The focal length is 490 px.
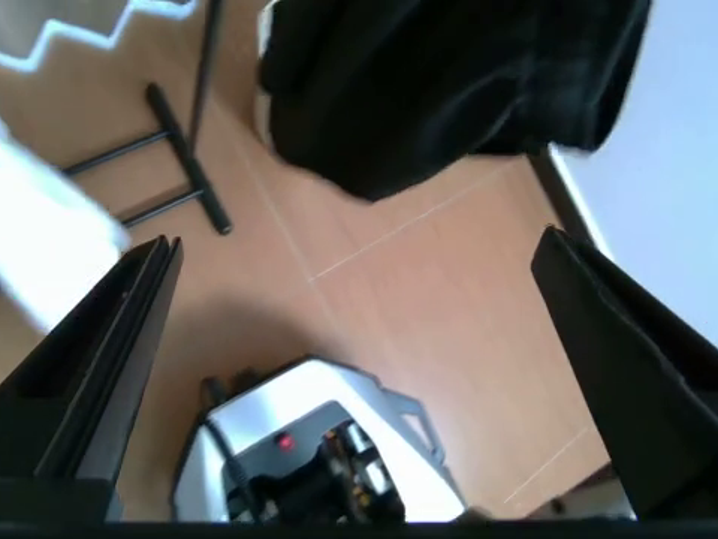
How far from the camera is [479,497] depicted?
1.389 metres

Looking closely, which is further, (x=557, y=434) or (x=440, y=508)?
(x=557, y=434)

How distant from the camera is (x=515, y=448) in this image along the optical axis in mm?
1457

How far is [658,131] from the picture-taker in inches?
49.72

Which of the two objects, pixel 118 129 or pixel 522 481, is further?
pixel 522 481

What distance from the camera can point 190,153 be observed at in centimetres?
112.7

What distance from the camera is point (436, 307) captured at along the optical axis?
1419 millimetres

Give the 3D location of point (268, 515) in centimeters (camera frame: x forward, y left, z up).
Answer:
(96.0, 18.1, -48.9)

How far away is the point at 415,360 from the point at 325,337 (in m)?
0.268

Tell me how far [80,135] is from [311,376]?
0.789 metres

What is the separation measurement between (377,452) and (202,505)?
392 mm

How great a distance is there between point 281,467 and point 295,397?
0.139m

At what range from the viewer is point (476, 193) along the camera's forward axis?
4.993 feet

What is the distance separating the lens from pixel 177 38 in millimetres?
1236

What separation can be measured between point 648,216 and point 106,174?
142.4 cm

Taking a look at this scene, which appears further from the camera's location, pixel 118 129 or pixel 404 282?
pixel 404 282

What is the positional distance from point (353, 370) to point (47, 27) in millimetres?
1080

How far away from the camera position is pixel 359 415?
1028mm

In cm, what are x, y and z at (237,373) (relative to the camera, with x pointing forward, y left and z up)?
(118.4, 30.0, -25.5)

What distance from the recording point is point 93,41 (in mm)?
1156

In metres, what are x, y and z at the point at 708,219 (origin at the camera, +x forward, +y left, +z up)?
(1.284, -0.866, 0.125)
